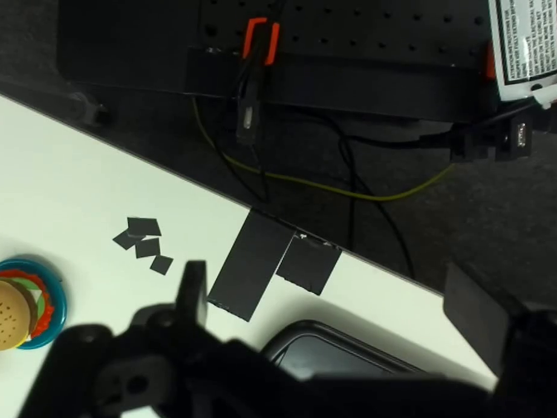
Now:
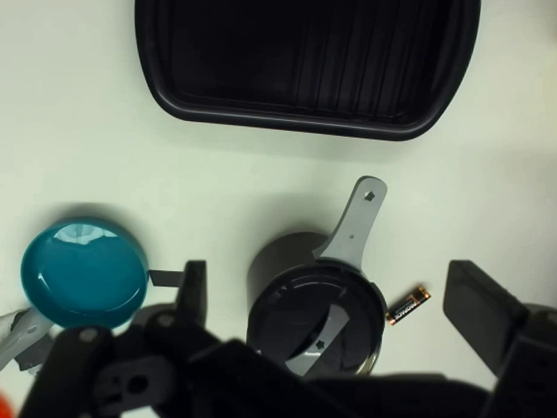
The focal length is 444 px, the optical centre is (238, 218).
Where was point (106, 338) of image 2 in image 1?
on the gripper
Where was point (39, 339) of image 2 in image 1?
out of view
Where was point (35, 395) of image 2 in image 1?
on the gripper
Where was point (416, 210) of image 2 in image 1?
out of view
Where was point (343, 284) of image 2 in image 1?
out of view
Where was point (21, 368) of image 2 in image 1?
out of view
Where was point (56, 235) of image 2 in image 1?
out of view
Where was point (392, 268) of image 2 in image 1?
out of view
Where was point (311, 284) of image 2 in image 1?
out of view
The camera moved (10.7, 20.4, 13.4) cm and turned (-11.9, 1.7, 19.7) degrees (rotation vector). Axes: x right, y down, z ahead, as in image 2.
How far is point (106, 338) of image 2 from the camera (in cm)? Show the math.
In image 1: it moves with the camera, so can't triangulate
Estimated depth ≈ 10.7 cm
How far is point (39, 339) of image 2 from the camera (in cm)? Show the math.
In image 1: out of view, so can't triangulate
Estimated depth ≈ 45.0 cm
